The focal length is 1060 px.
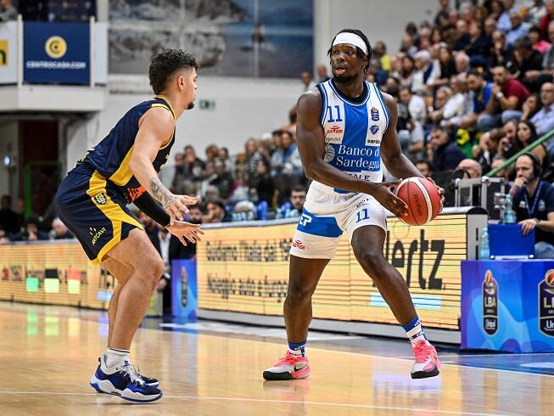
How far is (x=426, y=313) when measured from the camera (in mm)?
10150

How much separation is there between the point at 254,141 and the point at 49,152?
929 centimetres

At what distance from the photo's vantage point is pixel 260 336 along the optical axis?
37.7ft

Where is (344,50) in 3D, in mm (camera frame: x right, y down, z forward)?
(445, -1044, 7006)

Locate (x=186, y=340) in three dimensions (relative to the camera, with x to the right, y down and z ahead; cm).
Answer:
(-95, 138, 1104)

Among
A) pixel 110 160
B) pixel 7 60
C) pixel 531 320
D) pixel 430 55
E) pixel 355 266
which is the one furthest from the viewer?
pixel 7 60

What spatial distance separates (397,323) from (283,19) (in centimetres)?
1748

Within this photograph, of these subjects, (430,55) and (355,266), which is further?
(430,55)

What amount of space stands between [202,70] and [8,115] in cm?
516

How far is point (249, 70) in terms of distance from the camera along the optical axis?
27082 mm

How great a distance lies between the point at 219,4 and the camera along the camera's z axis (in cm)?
2673

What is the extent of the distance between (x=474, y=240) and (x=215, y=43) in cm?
1793

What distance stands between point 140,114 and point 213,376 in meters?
2.07

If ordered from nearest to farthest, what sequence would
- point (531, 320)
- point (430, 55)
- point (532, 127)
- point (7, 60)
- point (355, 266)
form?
point (531, 320)
point (355, 266)
point (532, 127)
point (430, 55)
point (7, 60)

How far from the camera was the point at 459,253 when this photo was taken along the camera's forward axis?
979 cm

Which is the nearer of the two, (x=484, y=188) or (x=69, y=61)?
(x=484, y=188)

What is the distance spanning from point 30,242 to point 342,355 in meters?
12.5

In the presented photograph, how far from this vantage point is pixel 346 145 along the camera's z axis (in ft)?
23.2

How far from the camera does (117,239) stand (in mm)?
6399

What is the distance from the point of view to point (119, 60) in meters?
26.2

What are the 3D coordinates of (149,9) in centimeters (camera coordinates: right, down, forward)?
(-316, -491, 2620)

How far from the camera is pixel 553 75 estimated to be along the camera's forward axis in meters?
15.8

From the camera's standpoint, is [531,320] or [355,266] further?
[355,266]
